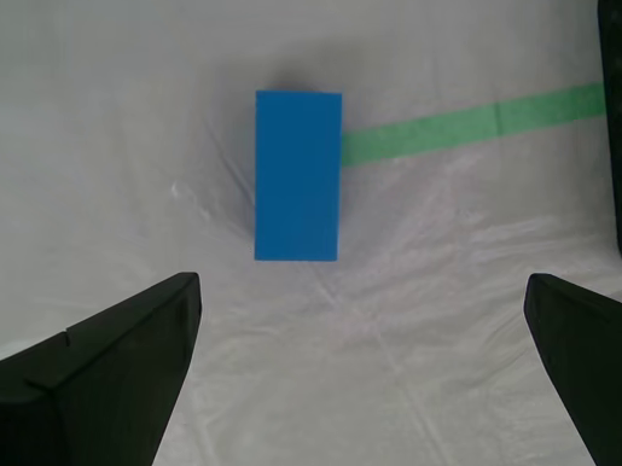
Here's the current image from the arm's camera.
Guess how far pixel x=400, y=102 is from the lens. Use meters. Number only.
0.25

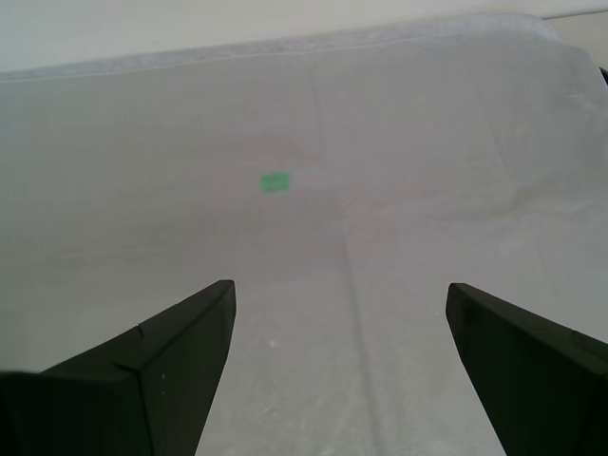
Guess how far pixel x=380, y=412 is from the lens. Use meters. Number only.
0.28

